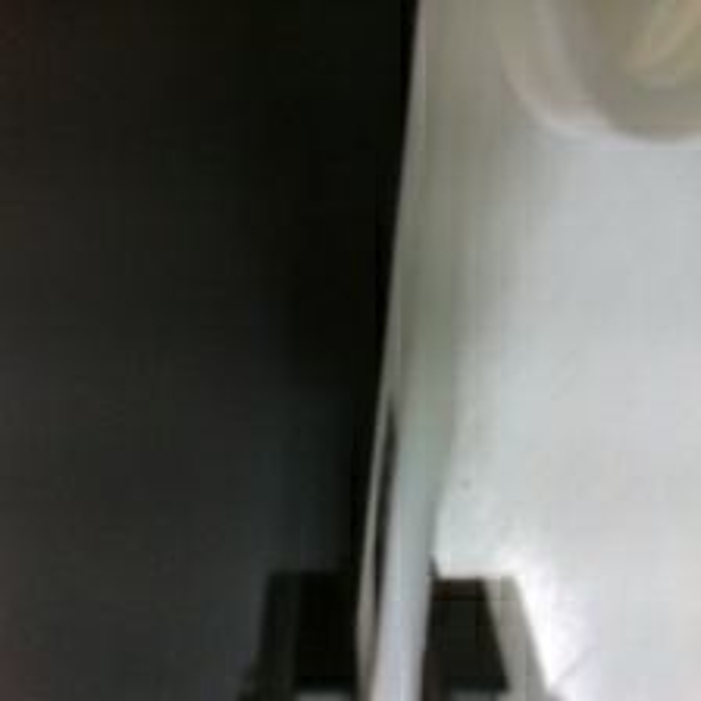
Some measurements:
(1) What's the depth of the surface at <7, 605> in this frame?
A) 4.1 centimetres
B) 11.5 centimetres
C) 2.4 centimetres
D) 6.8 centimetres
Solution: B
(2) the depth at the surface at <164, 333>?
A) 10.6 centimetres
B) 17.7 centimetres
Solution: A
(3) what is distance of the surface at <120, 564> to the camera
A) 11.4 centimetres
B) 18.8 centimetres
Solution: A
(4) So how far away from us is the surface at <136, 123> in this picture?
A) 15.0 centimetres
B) 10.0 centimetres
C) 22.6 centimetres
Solution: B
(5) camera to the surface at <57, 639> distance pls
A) 11.7 centimetres
B) 8.0 centimetres
Solution: A
(6) Estimate the camera's range to the surface at <51, 373>.
A) 10.7 centimetres
B) 20.2 centimetres
Solution: A
(7) Find the depth of the surface at <57, 48>.
A) 9.7 centimetres
B) 15.9 centimetres
Solution: A
